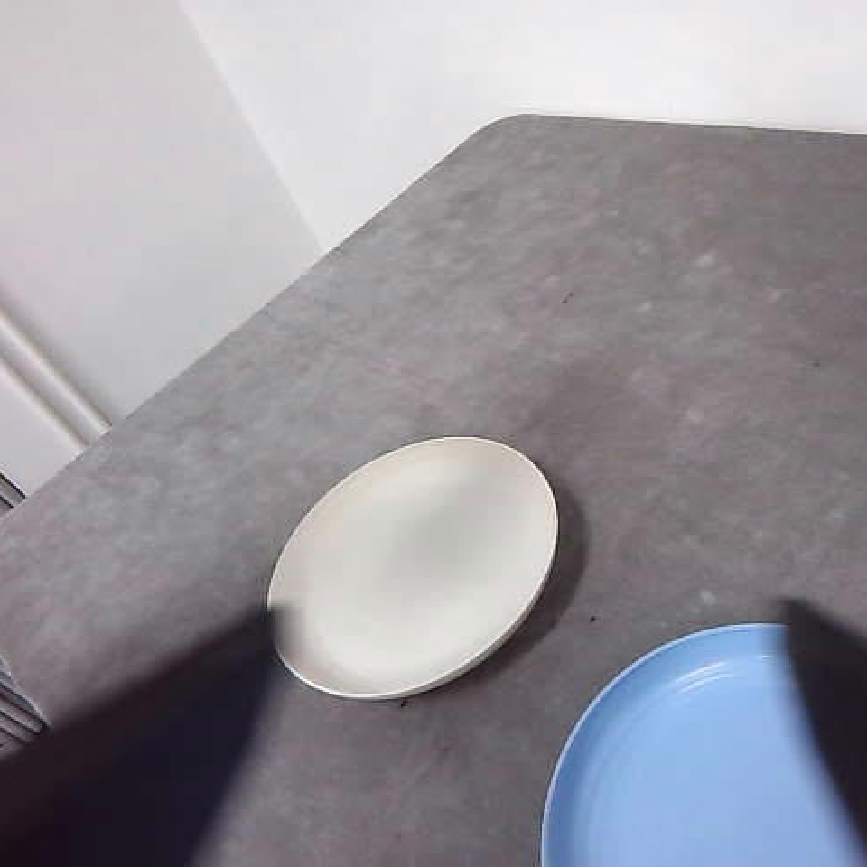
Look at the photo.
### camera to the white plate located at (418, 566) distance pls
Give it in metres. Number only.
0.549

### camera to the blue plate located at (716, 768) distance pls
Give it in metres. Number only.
0.392

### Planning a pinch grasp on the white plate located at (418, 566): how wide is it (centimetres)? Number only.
20.0

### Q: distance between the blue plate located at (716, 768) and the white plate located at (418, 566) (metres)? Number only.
0.238

